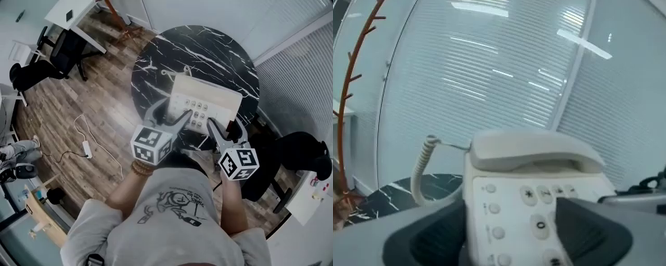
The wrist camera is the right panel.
The camera depth at point 407,56 is 29 inches.
The camera depth at point 401,29 is 27 inches.
The camera depth at point 407,172 is 34 inches.
The camera depth at point 489,19 is 26 inches.
The camera depth at point 557,69 is 27 inches.
The camera depth at point 581,66 is 27 inches.
Point 520,90 is at a depth of 29 inches.
